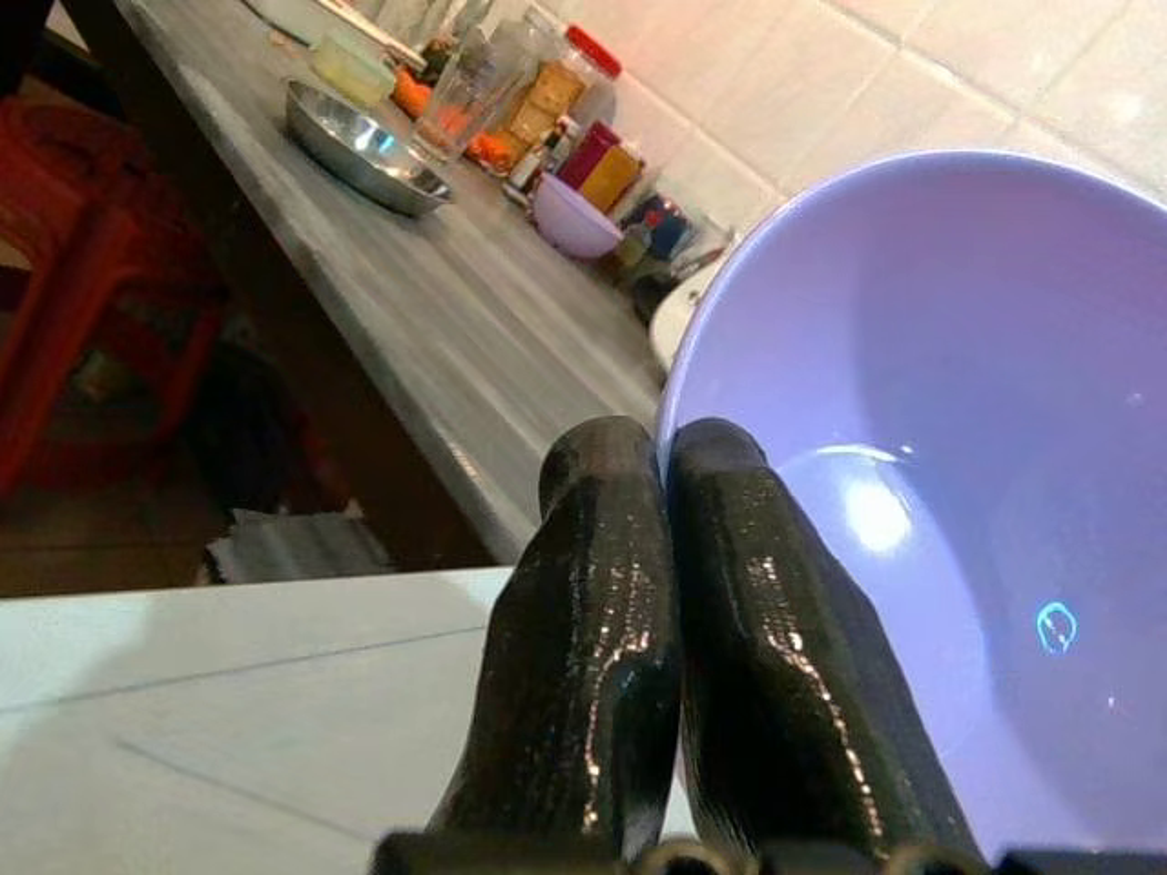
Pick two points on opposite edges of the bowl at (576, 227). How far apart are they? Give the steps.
Physical span ≈ 12.1 cm
Endpoints: (536, 193), (605, 252)
Span in the image = sqrt((605 - 536)^2 + (252 - 193)^2) = 91 px
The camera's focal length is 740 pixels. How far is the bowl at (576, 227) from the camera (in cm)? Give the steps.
Distance from the camera = focal length * physical span / span in the image = 740 * 12.1 / 91 = 98.4 cm
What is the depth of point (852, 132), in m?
1.008
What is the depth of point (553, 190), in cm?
96.3
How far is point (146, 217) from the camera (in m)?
0.882
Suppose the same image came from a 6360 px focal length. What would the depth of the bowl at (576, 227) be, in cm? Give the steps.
Distance from the camera = focal length * physical span / span in the image = 6360 * 12.1 / 91 = 845.7 cm
